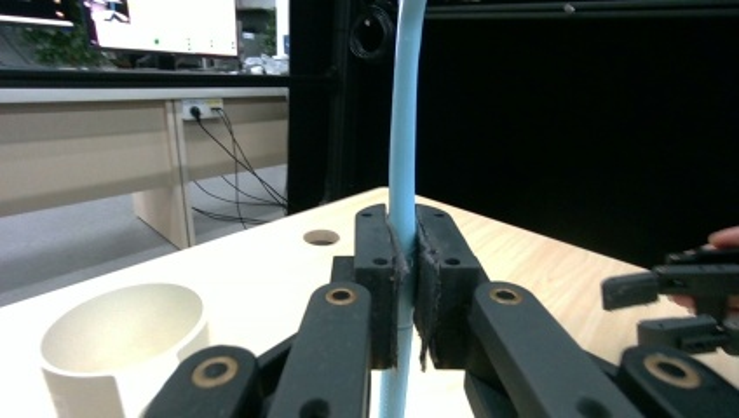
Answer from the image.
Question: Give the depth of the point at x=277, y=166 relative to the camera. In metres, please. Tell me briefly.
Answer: Its depth is about 1.89 metres.

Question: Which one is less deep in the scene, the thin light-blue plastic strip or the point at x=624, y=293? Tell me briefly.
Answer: I'd say the thin light-blue plastic strip.

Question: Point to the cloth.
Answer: No cloth in view, so I can't say.

